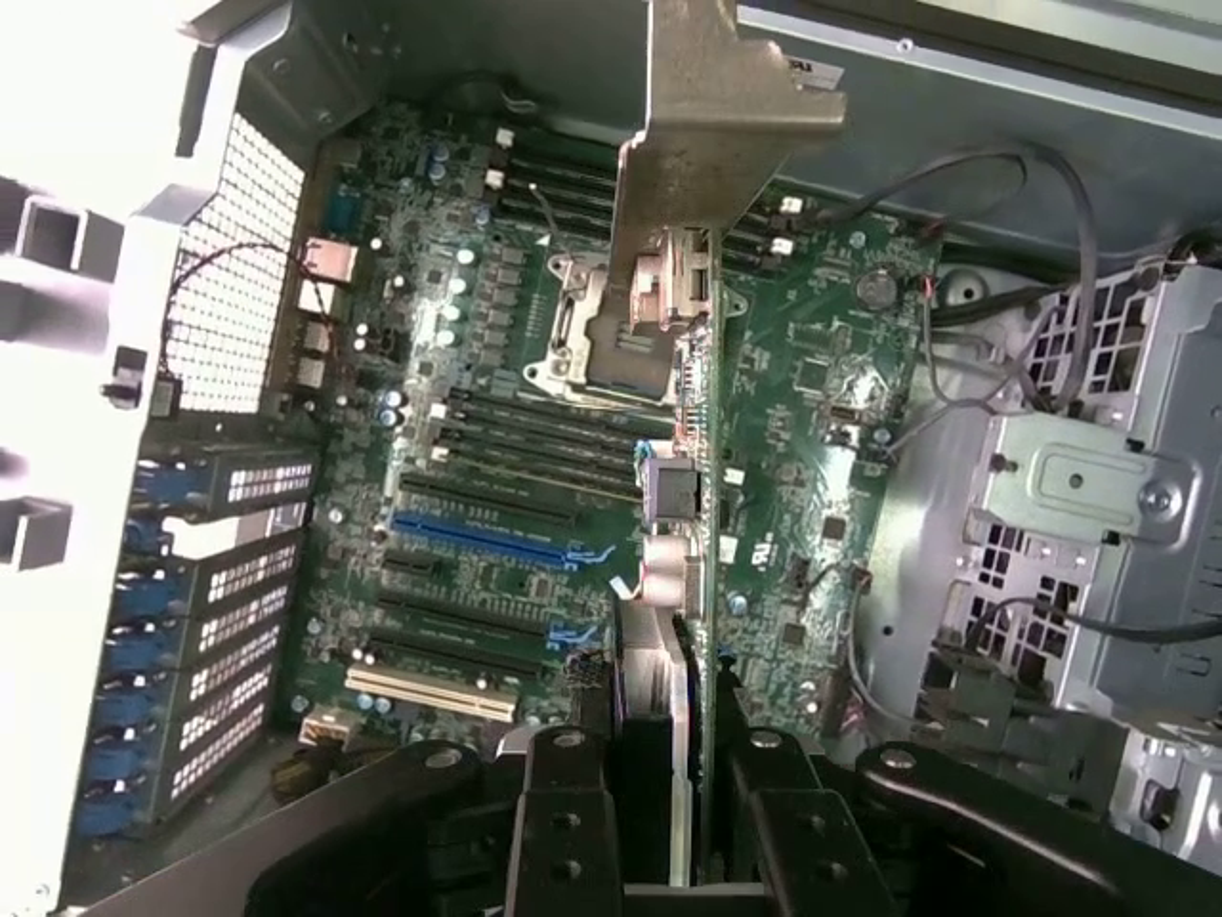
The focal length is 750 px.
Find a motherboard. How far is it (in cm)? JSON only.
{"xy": [520, 430], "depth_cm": 38.1}
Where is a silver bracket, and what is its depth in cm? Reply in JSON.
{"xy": [728, 113], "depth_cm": 8.7}
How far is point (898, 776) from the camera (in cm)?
9.9
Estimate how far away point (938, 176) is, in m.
0.328
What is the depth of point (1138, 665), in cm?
31.3
